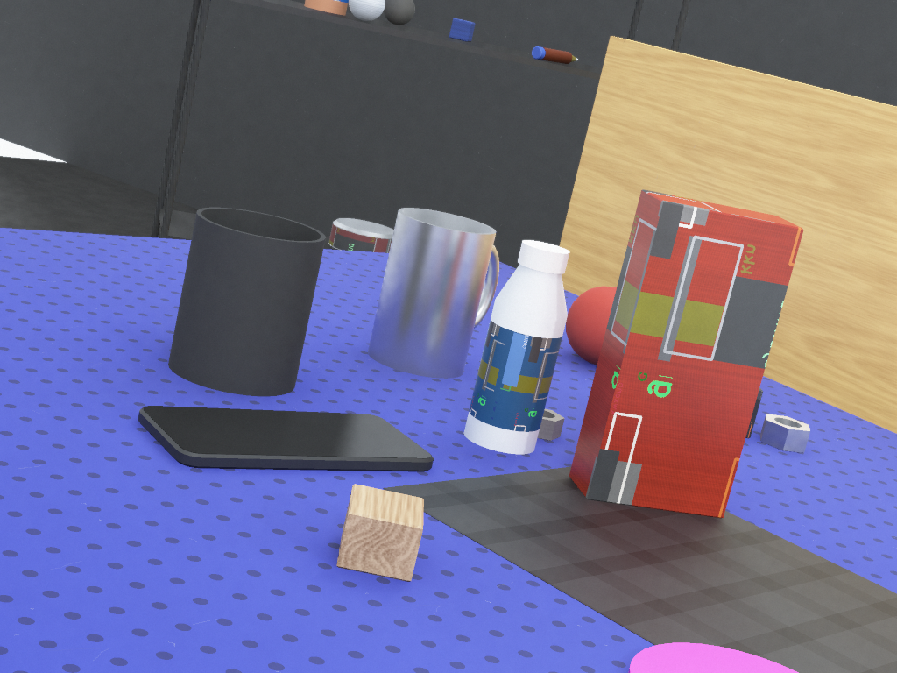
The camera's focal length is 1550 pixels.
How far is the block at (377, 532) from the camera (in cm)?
70.6
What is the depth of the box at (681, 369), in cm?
90.9
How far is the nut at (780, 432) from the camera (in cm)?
111.2
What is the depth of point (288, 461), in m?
0.84
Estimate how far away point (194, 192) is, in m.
5.15
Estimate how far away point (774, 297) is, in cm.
89.3
